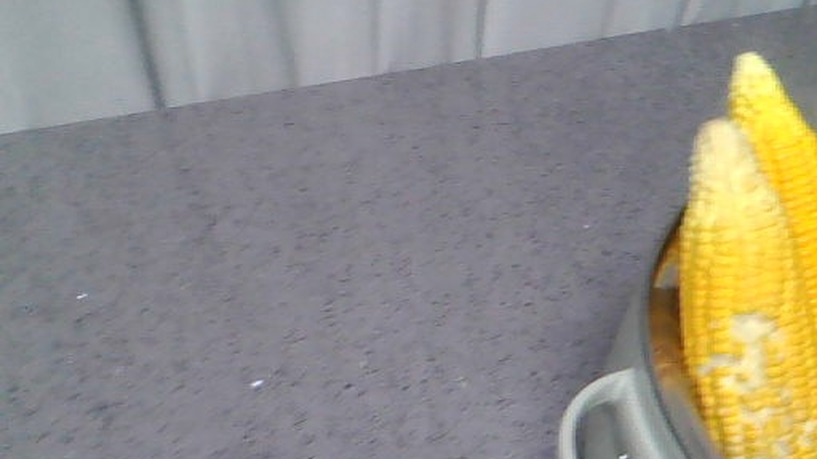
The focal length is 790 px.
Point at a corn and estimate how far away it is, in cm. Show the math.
Position in the image: (747, 331)
Opposite edges: (683, 348), (809, 325)
Size in the image = √((809 − 683)² + (348 − 325)²) = 128 px
Actual size ≈ 4.5 cm
Depth = focal length × actual size / size in the image = 790 × 4.5 / 128 = 27.8 cm
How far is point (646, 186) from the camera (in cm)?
54.5
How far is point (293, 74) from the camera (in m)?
0.590
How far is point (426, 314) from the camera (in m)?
0.467
